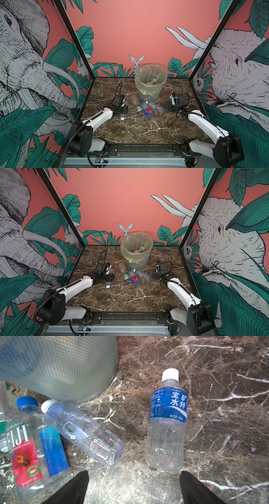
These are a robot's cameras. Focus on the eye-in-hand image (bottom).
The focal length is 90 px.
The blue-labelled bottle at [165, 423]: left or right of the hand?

Right

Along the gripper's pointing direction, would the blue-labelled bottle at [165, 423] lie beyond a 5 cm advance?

Yes

